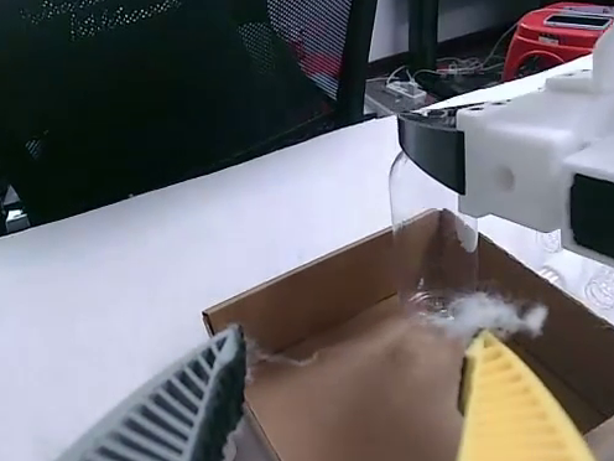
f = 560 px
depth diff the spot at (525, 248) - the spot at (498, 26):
-198.3 cm.
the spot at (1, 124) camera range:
55.2 cm.
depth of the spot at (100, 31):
50.4 cm.
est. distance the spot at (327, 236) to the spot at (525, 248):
13.1 cm.
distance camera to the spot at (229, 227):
42.4 cm.
